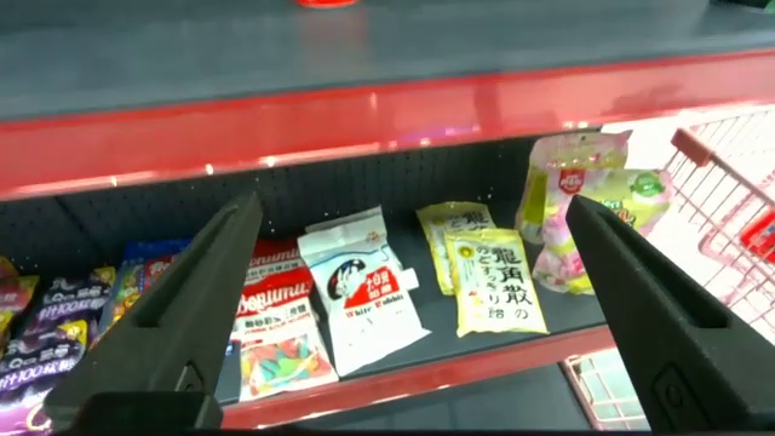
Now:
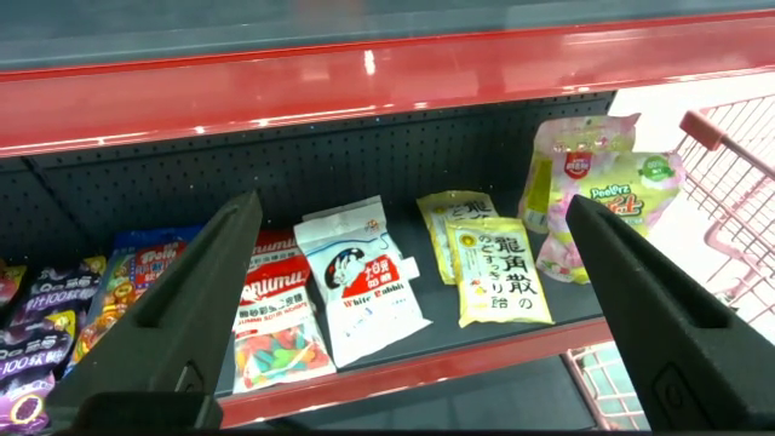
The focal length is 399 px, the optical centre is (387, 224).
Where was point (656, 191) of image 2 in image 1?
[648, 207]
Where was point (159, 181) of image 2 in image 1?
[167, 194]
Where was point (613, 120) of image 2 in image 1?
[606, 136]
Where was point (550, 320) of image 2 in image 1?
[545, 330]
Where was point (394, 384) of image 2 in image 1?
[395, 392]
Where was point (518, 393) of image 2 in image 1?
[516, 398]
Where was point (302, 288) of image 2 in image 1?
[305, 299]
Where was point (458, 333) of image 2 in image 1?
[457, 343]
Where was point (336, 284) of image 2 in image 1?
[338, 295]
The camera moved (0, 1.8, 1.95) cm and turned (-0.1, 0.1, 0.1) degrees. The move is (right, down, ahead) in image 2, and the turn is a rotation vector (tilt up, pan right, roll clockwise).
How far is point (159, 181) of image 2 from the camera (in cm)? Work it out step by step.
Same point in image 1: (167, 194)
Lens distortion: small
Corrected for the turn = (167, 194) rotated by (0.1, -0.1, -0.1) degrees = (166, 194)
Disparity in y = 194 − 181 = 13 px
Pixels from centre = 194 − 224 = -30 px
Depth = (focal length × move down − pixels from centre × move ahead) ÷ disparity = (399 × 1.8 − (-30) × 1.95) ÷ 13 = (718.2 − (-58.5)) ÷ 13 = 776.7 ÷ 13 = 59.7 cm
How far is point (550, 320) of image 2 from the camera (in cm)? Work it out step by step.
Same point in image 1: (545, 330)
Lens distortion: small
Corrected for the turn = (545, 330) rotated by (0.1, -0.1, -0.1) degrees = (544, 329)
Disparity in y = 329 − 320 = 9 px, too small to triangulate
Depth by eye ≈ 56.1 cm
